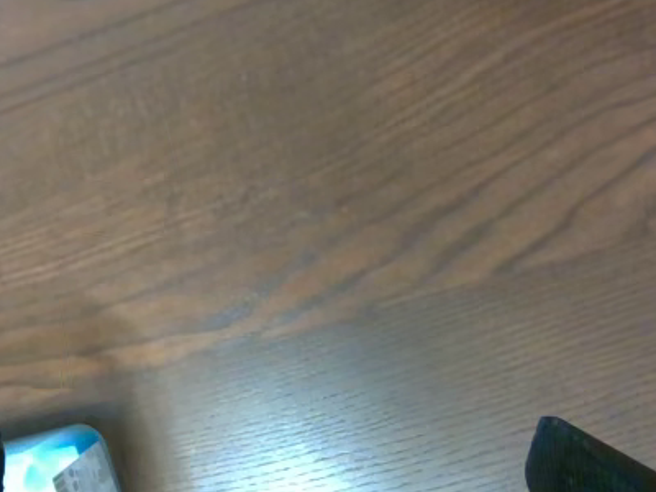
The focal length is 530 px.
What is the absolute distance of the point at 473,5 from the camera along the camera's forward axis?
30.6 cm

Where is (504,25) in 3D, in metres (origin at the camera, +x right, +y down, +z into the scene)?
(0.094, -0.120, 0.304)

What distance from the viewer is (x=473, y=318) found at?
0.31 m

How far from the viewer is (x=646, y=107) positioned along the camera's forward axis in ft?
0.97

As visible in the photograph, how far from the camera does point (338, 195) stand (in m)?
0.32

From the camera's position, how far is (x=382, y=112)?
31.4 cm

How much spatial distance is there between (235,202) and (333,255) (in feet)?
0.23

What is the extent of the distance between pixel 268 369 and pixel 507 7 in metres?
0.25

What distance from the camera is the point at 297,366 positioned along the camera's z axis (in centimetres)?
32.4

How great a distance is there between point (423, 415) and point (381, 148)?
15.7cm

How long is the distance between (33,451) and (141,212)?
0.551ft

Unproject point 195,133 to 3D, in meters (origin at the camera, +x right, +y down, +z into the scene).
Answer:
(-0.083, -0.070, 0.329)

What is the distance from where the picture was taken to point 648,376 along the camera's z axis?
30.0 centimetres

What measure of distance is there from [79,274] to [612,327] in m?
0.32

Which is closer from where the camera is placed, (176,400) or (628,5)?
(628,5)

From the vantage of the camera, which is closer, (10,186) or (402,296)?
(402,296)

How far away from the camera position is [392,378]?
31.7 centimetres

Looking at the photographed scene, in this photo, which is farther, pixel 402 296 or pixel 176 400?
pixel 176 400

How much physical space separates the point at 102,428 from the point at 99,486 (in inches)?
1.55

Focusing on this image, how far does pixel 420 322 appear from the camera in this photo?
12.37 inches

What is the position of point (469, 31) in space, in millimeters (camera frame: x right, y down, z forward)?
(77, -118, 307)
